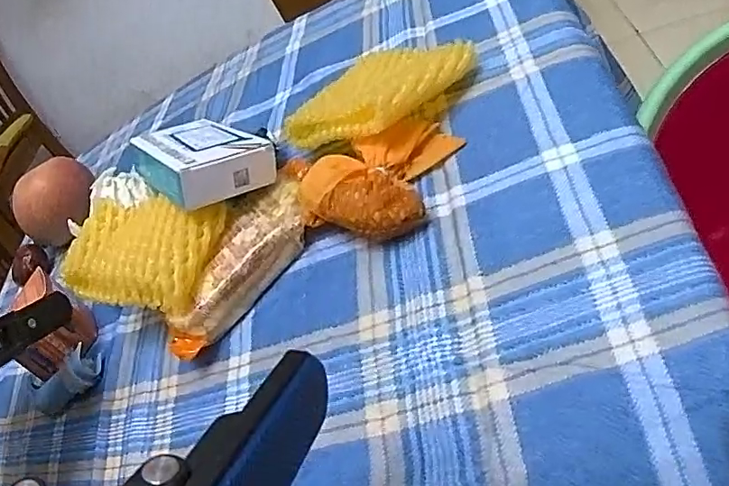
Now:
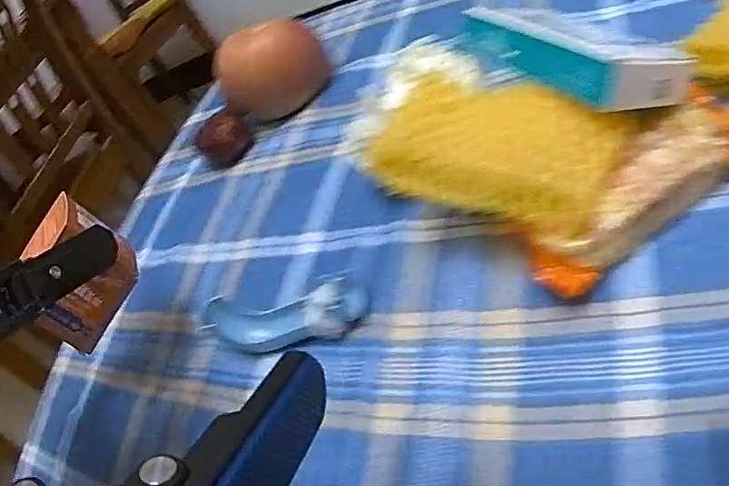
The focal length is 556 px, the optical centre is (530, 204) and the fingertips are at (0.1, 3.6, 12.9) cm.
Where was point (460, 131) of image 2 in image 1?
[111, 247]
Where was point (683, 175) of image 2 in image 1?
[260, 247]
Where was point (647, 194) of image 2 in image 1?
[233, 270]
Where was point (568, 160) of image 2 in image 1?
[167, 257]
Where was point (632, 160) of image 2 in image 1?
[229, 242]
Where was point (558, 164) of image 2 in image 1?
[161, 262]
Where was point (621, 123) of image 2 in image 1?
[216, 214]
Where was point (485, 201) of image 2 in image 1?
[125, 298]
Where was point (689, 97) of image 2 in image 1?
[284, 174]
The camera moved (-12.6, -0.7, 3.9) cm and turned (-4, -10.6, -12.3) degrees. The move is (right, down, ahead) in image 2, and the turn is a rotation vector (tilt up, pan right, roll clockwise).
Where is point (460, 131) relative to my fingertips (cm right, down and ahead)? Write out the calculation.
In image 1: (111, 247)
Lens distortion: too large to triangulate
Estimated depth ≈ 19.0 cm
Right of the camera = (x − centre x) × depth / focal length = (460 − 530) × 19.0 / 556 = -2.4 cm
Down from the camera = (y − centre y) × depth / focal length = (131 − 204) × 19.0 / 556 = -2.5 cm
From the fingertips = (right, down, depth) − fingertips = (-2.4, -2.5, 19.0) − (0.1, 3.6, 12.9) = (-2.5, -6.1, 6.1) cm
Between the fingers? no
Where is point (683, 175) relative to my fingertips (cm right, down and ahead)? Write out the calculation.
In image 1: (260, 247)
Lens distortion: too large to triangulate
Estimated depth ≈ 19.0 cm
Right of the camera ≈ 5.4 cm
Down from the camera ≈ -1.0 cm
From the fingertips = (right, down, depth) − fingertips = (5.4, -1.0, 19.0) − (0.1, 3.6, 12.9) = (5.3, -4.6, 6.1) cm
Between the fingers? no
